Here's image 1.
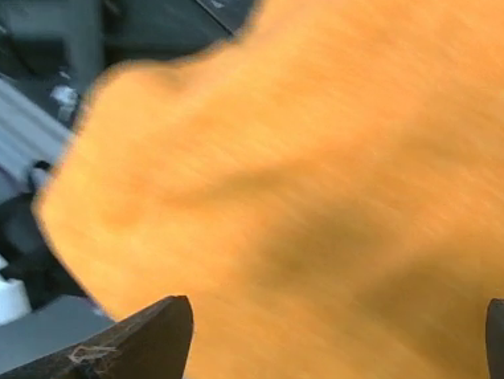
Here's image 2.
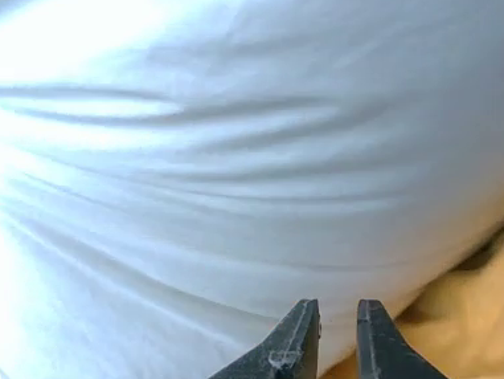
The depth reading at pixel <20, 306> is 190 mm.
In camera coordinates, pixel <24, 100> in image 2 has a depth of 152 mm.
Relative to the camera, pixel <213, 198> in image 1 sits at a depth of 201 mm.
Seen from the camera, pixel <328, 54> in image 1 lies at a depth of 177 mm.
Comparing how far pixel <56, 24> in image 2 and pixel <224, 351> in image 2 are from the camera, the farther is pixel <224, 351> in image 2.
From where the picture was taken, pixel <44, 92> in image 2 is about 148 mm away.
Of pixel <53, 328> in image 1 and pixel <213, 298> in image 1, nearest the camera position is pixel <213, 298> in image 1.
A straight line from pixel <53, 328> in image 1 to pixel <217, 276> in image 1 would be 569 mm long.
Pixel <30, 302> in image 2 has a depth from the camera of 189 mm.
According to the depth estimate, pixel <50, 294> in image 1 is 487 mm from the camera.
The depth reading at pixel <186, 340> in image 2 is 190 mm.
